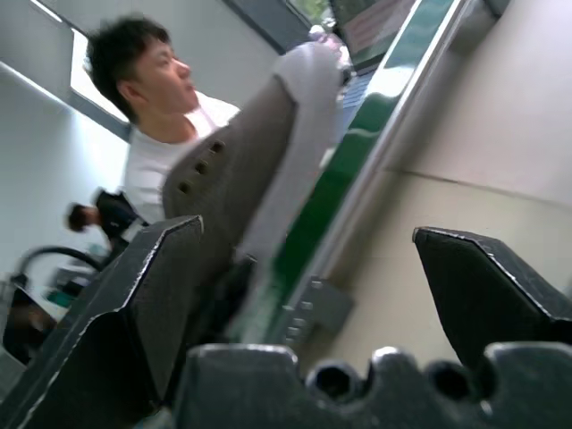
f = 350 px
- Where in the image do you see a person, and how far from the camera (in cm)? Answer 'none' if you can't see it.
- (x=161, y=99), 85.7 cm
